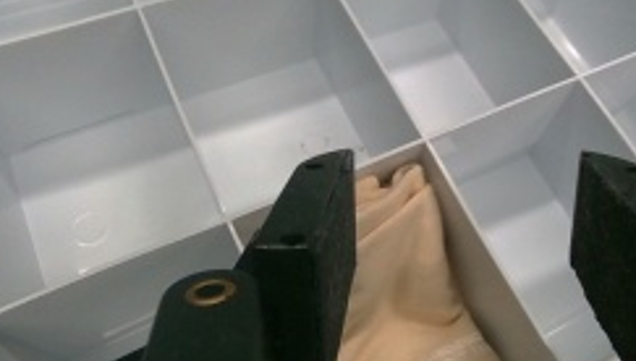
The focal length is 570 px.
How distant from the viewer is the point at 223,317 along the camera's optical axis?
67 mm

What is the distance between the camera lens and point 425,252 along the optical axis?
16.8 centimetres

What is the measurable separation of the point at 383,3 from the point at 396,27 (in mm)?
21

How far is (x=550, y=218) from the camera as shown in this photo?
0.215 m

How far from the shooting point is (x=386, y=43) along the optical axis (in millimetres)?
253

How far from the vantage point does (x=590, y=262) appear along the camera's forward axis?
0.294 feet

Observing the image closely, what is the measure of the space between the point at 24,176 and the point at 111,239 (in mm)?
41

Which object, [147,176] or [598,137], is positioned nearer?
[598,137]

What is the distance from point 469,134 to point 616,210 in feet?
0.337

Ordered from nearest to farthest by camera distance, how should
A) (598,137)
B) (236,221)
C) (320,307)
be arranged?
1. (320,307)
2. (236,221)
3. (598,137)

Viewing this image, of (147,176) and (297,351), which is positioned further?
(147,176)

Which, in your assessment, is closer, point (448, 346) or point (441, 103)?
point (448, 346)

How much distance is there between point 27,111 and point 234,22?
7.5 centimetres

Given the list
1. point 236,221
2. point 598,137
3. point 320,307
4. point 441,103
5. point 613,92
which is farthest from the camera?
point 441,103

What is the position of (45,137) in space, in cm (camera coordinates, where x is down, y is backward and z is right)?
(-1.6, -22.5, -9.7)

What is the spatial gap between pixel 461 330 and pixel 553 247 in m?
0.061

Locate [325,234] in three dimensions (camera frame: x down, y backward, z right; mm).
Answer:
(8, -81, 1)

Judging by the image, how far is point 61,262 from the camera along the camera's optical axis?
209mm

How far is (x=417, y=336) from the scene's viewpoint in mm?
172

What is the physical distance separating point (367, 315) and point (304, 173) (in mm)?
84

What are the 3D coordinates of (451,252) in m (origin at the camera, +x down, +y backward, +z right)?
(0.023, -0.178, 0.043)

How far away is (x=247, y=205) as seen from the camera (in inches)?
8.58

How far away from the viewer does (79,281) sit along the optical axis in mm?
152
